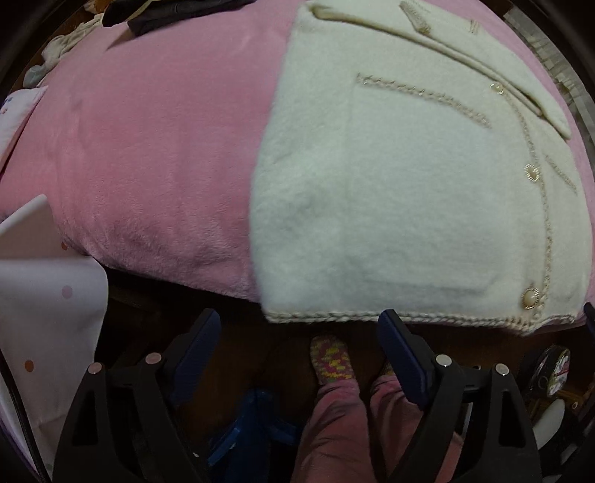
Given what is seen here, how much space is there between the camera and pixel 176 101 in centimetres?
17.9

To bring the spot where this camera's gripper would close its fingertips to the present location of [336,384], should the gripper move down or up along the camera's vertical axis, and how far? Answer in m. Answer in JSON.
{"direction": "down", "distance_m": 0.361}

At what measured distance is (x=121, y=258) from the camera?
17.5cm

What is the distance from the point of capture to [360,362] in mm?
691

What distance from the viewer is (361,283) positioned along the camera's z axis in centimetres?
15.5

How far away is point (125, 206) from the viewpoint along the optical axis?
17.0cm

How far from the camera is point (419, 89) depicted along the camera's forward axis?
6.07 inches

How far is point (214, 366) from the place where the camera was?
729mm

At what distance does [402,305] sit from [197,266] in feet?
0.538

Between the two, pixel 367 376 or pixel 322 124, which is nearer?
pixel 322 124

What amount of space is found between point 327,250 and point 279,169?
6.9 cm

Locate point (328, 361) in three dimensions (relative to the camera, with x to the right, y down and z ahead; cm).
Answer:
(9.7, 33.5, 63.5)

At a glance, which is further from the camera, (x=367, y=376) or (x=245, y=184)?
(x=367, y=376)

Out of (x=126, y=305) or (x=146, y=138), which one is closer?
(x=146, y=138)

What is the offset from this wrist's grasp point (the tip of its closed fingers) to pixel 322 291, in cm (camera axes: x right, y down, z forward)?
(1.8, -0.7, 2.8)

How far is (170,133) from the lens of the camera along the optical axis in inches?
6.87

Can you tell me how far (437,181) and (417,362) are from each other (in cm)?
14.3

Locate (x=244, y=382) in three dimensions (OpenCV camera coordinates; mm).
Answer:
(-189, 475, 721)

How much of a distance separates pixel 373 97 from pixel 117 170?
0.264 m

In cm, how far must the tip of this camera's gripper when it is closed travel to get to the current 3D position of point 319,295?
3.3

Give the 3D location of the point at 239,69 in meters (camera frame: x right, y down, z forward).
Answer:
(-0.059, -0.189, 0.176)

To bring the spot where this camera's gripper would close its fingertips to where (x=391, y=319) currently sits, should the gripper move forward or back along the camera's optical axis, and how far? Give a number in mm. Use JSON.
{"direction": "back", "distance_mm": 36}

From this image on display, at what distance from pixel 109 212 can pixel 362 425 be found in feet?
2.056

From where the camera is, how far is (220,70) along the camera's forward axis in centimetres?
17.8

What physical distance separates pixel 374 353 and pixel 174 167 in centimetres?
76.6
